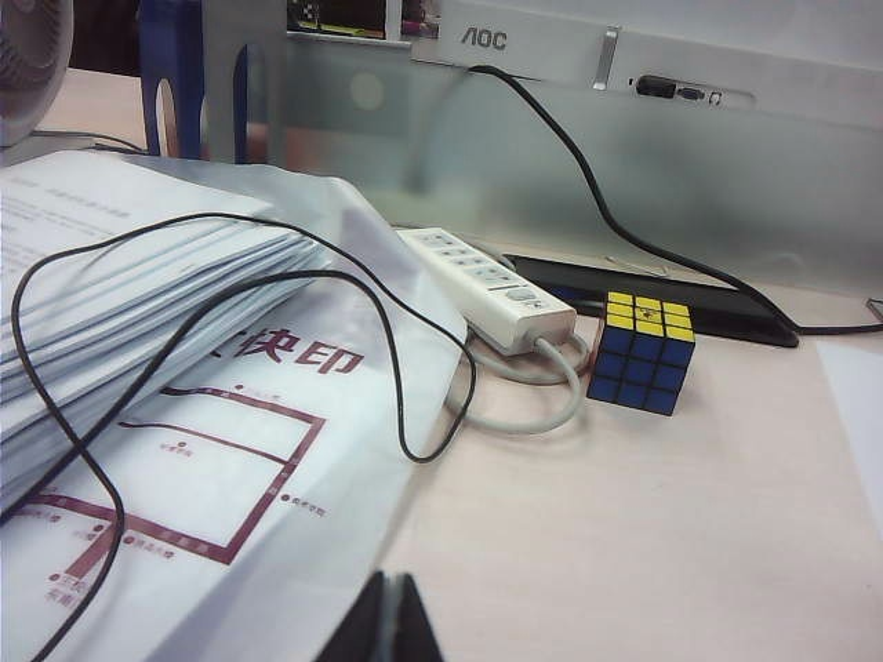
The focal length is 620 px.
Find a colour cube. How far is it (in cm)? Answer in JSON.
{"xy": [645, 341], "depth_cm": 40.1}
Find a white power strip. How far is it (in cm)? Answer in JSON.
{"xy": [504, 306], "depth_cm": 44.3}
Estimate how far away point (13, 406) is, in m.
0.257
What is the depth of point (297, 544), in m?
0.270
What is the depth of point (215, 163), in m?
0.515
